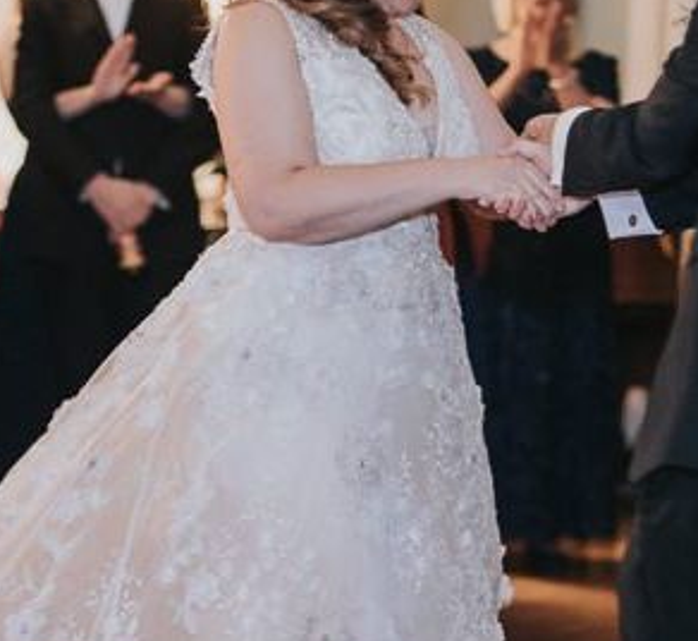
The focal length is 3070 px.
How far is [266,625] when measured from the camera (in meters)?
3.93

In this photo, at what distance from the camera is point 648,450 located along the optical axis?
3.54 metres

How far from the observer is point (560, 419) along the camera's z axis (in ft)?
26.7

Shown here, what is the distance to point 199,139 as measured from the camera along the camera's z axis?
23.9 ft

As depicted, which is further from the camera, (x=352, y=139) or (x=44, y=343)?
(x=44, y=343)

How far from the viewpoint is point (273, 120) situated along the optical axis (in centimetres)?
392

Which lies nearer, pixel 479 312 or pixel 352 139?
pixel 352 139

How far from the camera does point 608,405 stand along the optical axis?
8171 mm

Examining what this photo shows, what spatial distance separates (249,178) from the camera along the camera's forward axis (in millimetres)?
3930

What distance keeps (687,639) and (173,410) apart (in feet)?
2.74

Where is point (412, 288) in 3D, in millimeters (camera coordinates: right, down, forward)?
(83, -42, 4033)

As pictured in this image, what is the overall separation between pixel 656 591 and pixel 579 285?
4612 mm

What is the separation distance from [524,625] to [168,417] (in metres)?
3.37

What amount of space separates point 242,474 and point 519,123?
3889mm

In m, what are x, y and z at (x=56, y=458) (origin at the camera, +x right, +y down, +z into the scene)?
(-0.40, 0.19, 4.13)

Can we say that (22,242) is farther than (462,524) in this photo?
Yes

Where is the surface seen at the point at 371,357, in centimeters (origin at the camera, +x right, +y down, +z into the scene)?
(3, 5, 399)

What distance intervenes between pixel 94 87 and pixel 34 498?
3168 mm

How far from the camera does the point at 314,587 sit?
3.94 meters

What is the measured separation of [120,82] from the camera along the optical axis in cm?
718

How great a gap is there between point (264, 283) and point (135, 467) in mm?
302
